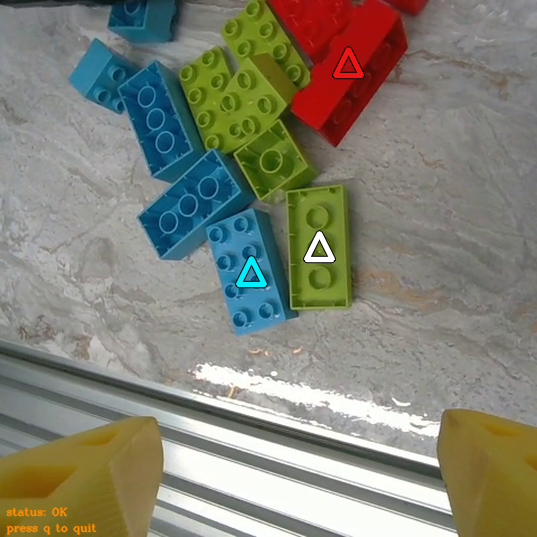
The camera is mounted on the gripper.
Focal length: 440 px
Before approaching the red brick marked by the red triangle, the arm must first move 2.5 cm to the right and 7.3 cm up.
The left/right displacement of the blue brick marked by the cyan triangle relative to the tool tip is 2.4 cm to the left.
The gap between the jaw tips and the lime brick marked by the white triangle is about 14.9 cm.
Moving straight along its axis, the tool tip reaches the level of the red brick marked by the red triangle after 15.8 cm.
